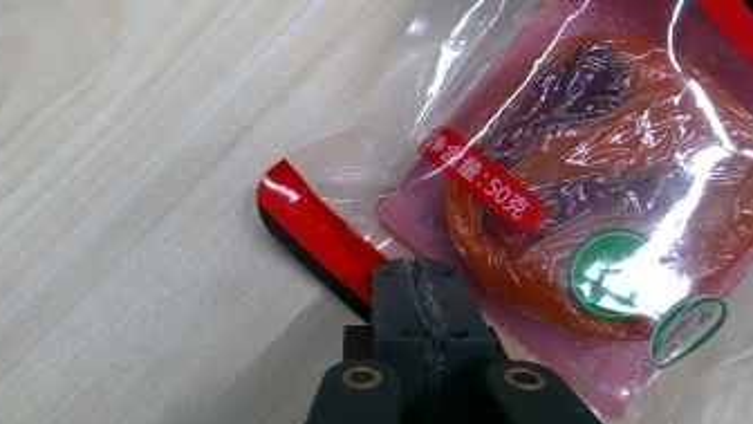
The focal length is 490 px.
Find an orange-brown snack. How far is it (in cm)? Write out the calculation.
Location: (621, 135)
Edges: (507, 303), (708, 79)
Size in pixels = sqrt((708 - 507)^2 + (303 - 79)^2) = 301 px
Actual size: about 6.2 cm
Depth = focal length * actual size / size in pixels = 490 * 6.2 / 301 = 10.1 cm
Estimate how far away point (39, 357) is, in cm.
10.8
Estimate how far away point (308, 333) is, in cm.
11.4
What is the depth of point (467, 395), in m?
0.077
